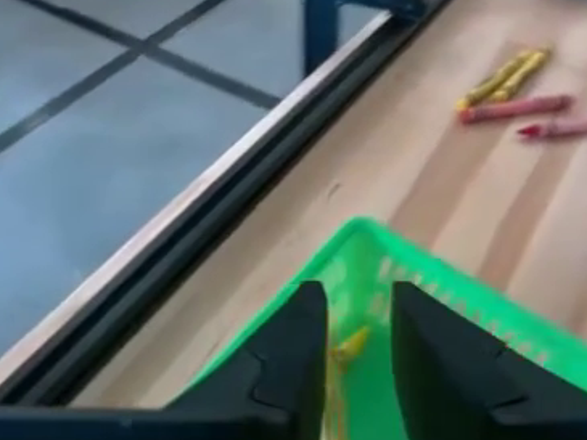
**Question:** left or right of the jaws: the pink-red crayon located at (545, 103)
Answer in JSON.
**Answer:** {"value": "right"}

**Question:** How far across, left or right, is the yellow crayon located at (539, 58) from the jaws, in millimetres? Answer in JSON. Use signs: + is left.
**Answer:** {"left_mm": -153}

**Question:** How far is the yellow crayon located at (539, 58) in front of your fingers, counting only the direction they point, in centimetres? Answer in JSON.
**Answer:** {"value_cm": 30.0}

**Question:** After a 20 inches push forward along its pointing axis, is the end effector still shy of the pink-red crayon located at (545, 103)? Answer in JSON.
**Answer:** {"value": false}

